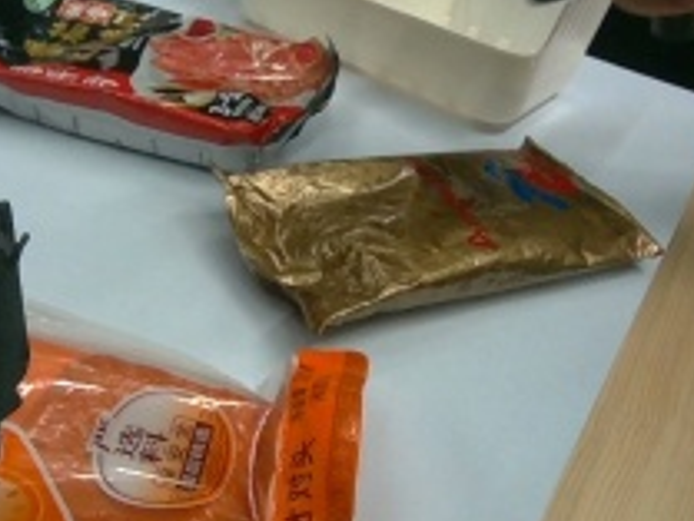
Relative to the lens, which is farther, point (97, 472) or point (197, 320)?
point (197, 320)

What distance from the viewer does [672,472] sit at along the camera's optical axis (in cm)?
27.4

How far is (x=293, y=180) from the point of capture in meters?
0.286

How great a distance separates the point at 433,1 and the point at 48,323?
1.242 ft

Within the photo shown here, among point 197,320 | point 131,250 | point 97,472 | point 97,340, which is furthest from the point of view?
point 131,250

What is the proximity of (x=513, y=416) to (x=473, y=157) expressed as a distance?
5.16 inches

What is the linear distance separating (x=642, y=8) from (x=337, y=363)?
0.641 feet

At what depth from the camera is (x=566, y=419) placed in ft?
0.834

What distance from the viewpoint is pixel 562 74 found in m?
0.474

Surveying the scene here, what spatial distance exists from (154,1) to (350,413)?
0.403m

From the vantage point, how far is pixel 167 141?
1.031ft

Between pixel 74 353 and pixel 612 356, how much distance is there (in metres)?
0.199

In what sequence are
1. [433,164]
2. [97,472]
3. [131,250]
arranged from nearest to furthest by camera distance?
[97,472]
[131,250]
[433,164]

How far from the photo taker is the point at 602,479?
0.263 meters

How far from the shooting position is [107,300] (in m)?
0.247

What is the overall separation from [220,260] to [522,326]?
0.399 ft

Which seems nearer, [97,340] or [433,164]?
[97,340]

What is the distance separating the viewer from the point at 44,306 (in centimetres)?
23.6

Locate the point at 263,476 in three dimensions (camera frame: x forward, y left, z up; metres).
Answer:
(0.184, 0.021, -0.054)

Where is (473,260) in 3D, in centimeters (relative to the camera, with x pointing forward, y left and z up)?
(27.6, -4.7, 0.0)

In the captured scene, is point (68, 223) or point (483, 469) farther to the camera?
point (68, 223)

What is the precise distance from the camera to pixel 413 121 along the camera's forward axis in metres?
0.426

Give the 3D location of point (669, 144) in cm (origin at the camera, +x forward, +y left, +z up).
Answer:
(48.2, -21.1, 7.7)
